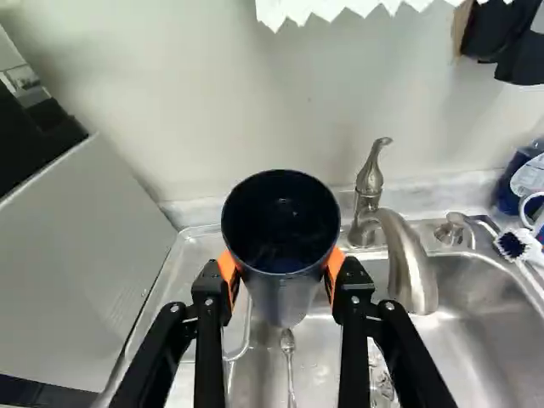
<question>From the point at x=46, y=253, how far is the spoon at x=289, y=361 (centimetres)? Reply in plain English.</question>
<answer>The real-world distance between the point at x=46, y=253 and the spoon at x=289, y=361 is approximately 52.8 cm.</answer>
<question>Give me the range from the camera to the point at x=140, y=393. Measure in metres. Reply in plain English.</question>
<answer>The point at x=140, y=393 has a depth from the camera of 0.081 m.</answer>
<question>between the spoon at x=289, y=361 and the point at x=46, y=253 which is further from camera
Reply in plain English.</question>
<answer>Comparing how far the spoon at x=289, y=361 and the point at x=46, y=253 are from the camera, the farther is the spoon at x=289, y=361.</answer>
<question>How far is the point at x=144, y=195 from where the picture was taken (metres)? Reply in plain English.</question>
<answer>The estimated depth of the point at x=144, y=195 from the camera is 0.461 m.</answer>
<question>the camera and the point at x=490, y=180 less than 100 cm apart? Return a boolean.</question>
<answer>true</answer>
